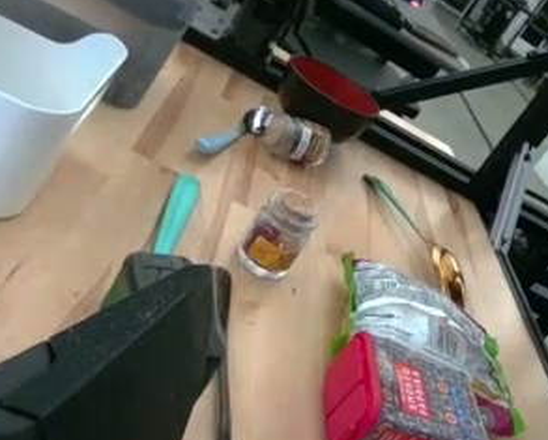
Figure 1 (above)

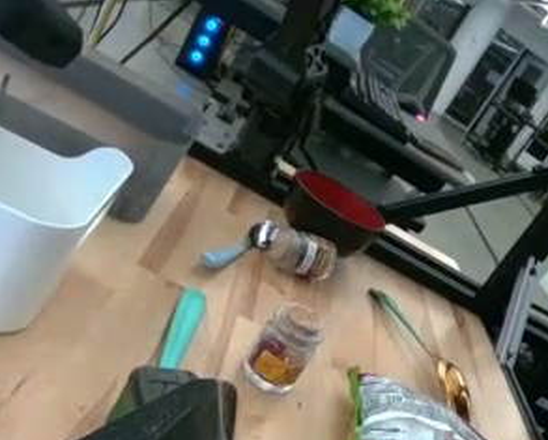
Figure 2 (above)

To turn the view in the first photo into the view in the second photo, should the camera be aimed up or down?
up
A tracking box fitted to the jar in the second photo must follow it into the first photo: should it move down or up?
up
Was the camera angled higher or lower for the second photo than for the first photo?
higher
